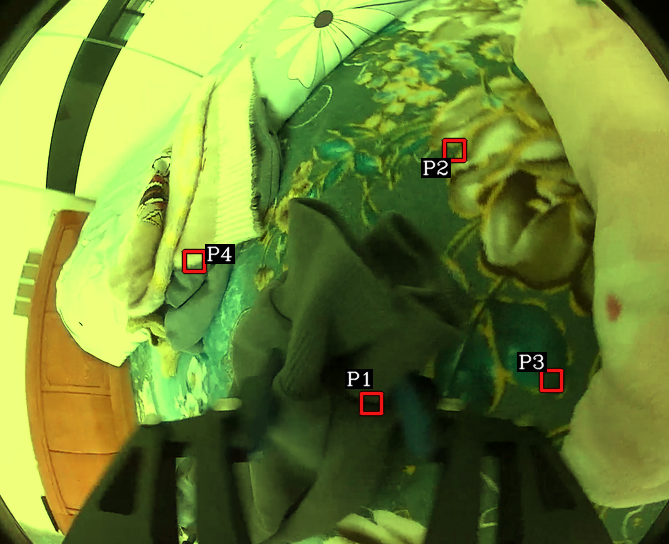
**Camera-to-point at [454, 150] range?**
139 millimeters

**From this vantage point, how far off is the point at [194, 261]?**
274 millimeters

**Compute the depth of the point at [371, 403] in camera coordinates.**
96 millimeters

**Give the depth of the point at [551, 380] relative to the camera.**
84 millimeters

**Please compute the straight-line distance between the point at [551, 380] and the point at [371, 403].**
89 millimeters

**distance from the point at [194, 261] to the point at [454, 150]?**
281 millimeters

